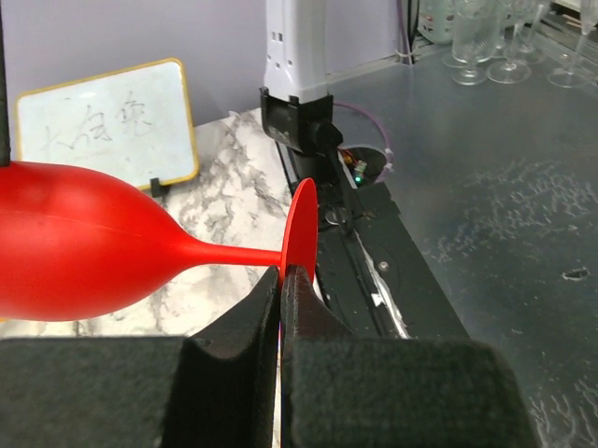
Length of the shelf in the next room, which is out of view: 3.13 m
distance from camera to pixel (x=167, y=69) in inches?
The camera sees pixel (x=167, y=69) at a depth of 23.6 inches.
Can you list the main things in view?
Red wine glass, whiteboard, clear glasses, robot arm, black gripper, tables
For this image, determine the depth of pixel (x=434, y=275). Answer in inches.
From the lens, pixel (x=434, y=275) is about 16.1 inches away.
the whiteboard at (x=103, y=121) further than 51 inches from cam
No
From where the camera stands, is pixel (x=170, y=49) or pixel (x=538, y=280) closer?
Between pixel (x=170, y=49) and pixel (x=538, y=280), the one that comes first in depth is pixel (x=538, y=280).
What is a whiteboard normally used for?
Writing and erasing notes
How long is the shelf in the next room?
3.13 m
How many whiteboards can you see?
You can see one whiteboard.
